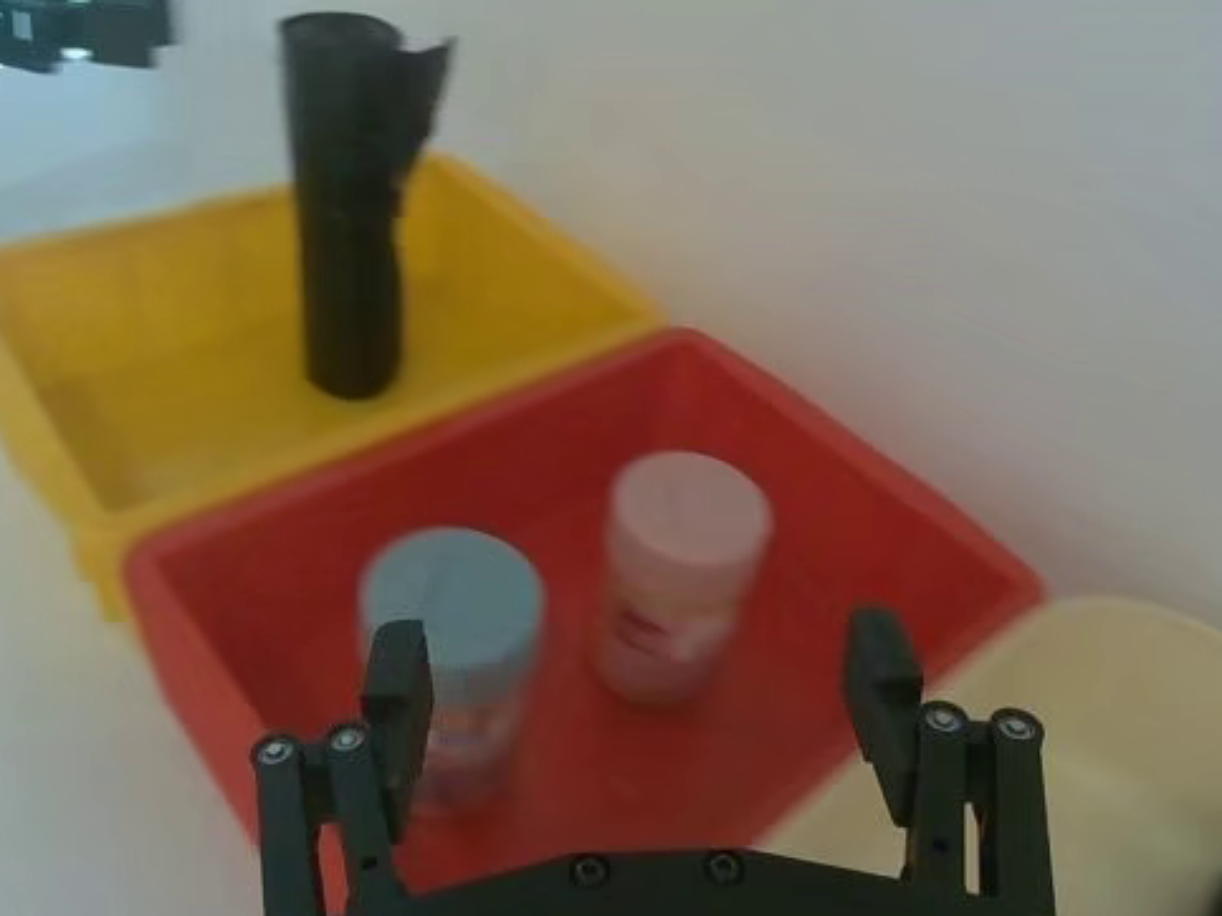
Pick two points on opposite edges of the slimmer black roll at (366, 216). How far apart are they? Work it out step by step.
Physical span ≈ 16.1 cm
Edge pixels: (366, 16), (366, 396)
Apparent span = 396 - 16 = 380 px
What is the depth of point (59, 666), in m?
0.334
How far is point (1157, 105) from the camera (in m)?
0.315
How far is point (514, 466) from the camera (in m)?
0.380
